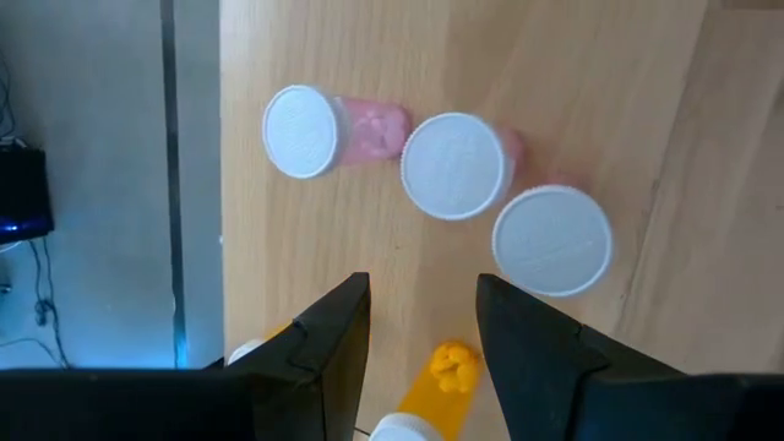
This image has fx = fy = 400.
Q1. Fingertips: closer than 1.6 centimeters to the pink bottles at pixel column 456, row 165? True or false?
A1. false

